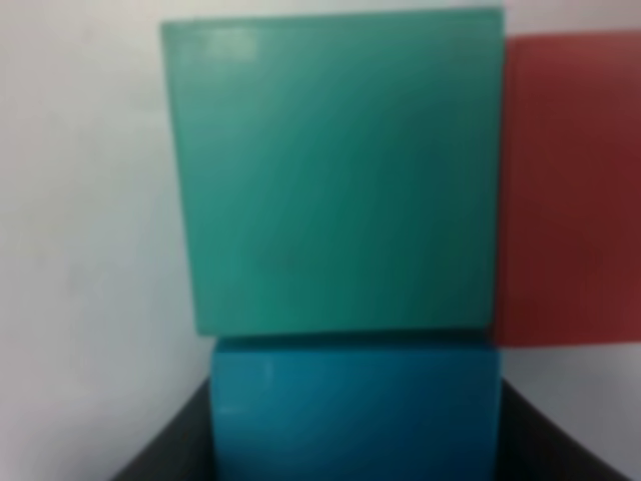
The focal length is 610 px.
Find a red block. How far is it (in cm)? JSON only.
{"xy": [570, 190], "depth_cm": 7.6}
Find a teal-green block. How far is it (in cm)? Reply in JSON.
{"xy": [341, 180], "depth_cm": 7.7}
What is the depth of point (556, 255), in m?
0.08
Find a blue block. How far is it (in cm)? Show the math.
Location: (355, 410)
Opposite edges: (211, 406), (499, 406)
Apparent span = 499 - 211 = 288 px
True span ≈ 4.2 cm
Distance = focal length × true span / apparent span = 610 × 4.2 / 288 = 8.9 cm
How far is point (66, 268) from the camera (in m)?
0.11
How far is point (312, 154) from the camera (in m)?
0.08
